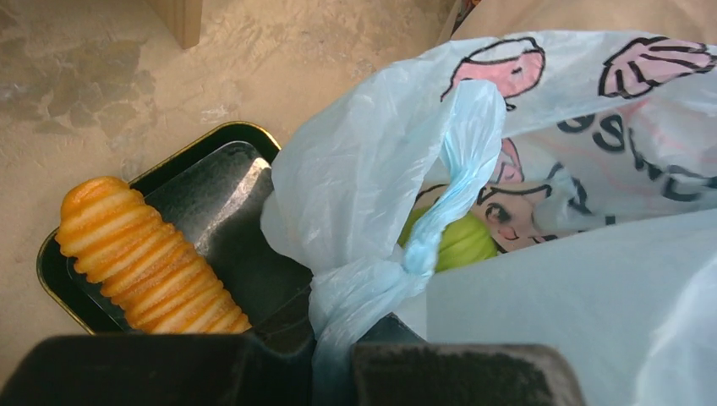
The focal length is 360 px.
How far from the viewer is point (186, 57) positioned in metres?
0.303

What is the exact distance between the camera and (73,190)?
21.3 centimetres

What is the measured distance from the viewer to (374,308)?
90mm

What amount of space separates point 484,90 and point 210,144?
0.226 m

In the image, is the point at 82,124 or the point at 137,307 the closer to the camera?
the point at 137,307

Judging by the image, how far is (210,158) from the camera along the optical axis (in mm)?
297

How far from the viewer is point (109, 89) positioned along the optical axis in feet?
0.902

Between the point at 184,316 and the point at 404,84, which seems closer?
the point at 404,84

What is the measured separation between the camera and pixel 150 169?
27.9cm

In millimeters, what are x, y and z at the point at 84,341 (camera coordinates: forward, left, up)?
(33, 26, -12)

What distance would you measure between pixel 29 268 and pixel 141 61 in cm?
17.1

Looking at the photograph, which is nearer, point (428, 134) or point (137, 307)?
point (428, 134)

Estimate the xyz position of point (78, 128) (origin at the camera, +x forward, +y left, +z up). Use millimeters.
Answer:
(262, 209, 56)

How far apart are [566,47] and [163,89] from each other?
0.945 feet

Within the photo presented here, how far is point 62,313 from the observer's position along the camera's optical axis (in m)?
0.243

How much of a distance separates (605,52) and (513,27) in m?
0.145

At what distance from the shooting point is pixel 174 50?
30.0cm
